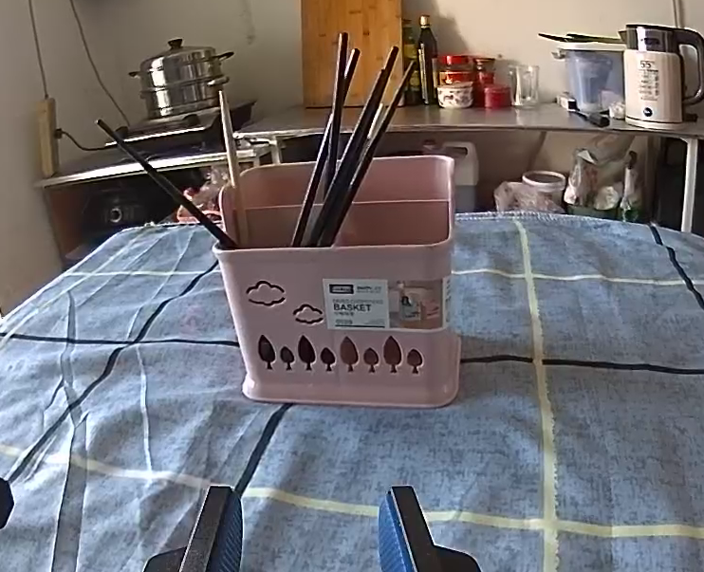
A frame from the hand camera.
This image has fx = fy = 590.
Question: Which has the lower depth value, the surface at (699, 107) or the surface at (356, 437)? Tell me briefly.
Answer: The closer one is the surface at (356, 437).

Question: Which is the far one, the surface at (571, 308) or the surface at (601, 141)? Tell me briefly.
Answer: The surface at (601, 141) is more distant.

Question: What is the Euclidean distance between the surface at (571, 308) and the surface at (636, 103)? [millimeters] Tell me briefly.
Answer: That's roughly 967 mm.

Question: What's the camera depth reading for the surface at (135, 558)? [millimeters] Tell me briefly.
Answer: I'd estimate 266 mm.

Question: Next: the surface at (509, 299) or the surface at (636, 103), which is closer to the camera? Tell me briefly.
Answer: Going with the surface at (509, 299).

